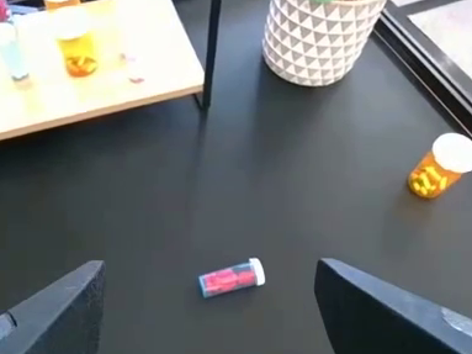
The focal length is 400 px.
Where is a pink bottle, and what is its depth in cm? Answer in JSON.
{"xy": [231, 280], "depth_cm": 39.7}
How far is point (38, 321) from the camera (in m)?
0.071
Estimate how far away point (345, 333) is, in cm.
9.1
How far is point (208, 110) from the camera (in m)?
0.522
